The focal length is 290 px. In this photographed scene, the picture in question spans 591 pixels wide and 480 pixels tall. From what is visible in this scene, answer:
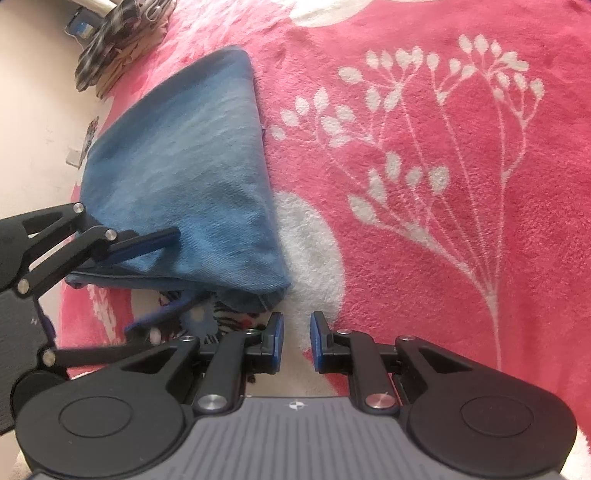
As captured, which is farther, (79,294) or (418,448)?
(79,294)

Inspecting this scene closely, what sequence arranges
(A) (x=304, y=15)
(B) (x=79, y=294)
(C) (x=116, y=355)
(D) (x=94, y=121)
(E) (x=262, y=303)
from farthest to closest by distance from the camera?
1. (D) (x=94, y=121)
2. (B) (x=79, y=294)
3. (A) (x=304, y=15)
4. (E) (x=262, y=303)
5. (C) (x=116, y=355)

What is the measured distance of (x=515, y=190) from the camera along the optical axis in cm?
11.8

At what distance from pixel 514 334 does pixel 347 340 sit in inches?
3.67

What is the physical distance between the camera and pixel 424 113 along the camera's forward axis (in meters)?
0.151

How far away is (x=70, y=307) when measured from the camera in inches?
12.87

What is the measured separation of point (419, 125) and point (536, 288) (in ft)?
0.371

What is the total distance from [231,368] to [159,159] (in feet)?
0.637

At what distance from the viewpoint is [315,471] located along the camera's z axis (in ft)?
0.109

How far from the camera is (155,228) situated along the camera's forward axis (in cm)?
19.0

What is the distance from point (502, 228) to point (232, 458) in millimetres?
148

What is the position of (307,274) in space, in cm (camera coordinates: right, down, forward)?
(0.7, 2.0, 16.5)

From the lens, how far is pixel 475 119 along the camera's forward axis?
13.5cm

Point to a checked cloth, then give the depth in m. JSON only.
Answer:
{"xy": [122, 32], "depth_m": 0.351}

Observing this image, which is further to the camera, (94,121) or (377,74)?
(94,121)

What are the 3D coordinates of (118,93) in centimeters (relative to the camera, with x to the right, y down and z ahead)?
(-33.8, -28.2, 42.1)

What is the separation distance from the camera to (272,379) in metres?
0.165

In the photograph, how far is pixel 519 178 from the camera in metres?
0.118
